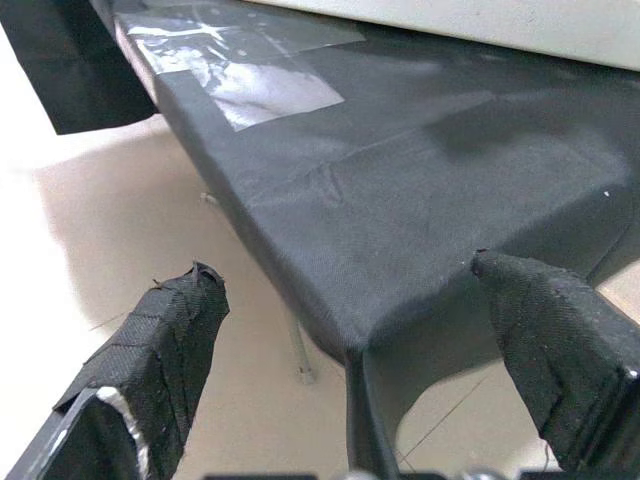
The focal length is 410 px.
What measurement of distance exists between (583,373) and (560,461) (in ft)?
0.060

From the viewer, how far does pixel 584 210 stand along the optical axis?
0.576 ft

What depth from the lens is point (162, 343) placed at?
0.069m

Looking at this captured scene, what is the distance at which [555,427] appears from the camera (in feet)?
0.235

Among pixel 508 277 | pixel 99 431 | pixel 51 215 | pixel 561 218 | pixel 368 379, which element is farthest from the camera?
pixel 51 215

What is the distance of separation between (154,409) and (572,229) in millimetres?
174

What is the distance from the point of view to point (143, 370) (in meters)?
0.063

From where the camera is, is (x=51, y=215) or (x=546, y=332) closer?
(x=546, y=332)

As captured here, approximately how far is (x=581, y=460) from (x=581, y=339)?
0.065 feet

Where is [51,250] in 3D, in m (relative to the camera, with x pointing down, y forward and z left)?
(0.019, 0.858, 0.579)

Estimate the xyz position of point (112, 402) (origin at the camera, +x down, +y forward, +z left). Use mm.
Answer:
(24, 60, 31)

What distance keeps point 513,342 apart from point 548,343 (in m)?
0.013

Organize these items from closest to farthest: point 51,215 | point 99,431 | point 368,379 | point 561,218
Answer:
point 99,431
point 368,379
point 561,218
point 51,215

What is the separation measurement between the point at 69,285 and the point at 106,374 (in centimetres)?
91.0

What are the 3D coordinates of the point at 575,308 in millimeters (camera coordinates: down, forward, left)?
(11, 69, -43)

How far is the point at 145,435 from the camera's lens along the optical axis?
0.213ft

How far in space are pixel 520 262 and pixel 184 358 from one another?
73 mm

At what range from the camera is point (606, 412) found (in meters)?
0.061

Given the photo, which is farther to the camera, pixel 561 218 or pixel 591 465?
pixel 561 218

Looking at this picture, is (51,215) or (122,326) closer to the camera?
(122,326)

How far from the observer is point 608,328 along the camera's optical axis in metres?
0.063

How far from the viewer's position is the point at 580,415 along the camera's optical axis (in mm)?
65

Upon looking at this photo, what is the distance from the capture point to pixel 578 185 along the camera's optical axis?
0.602 feet
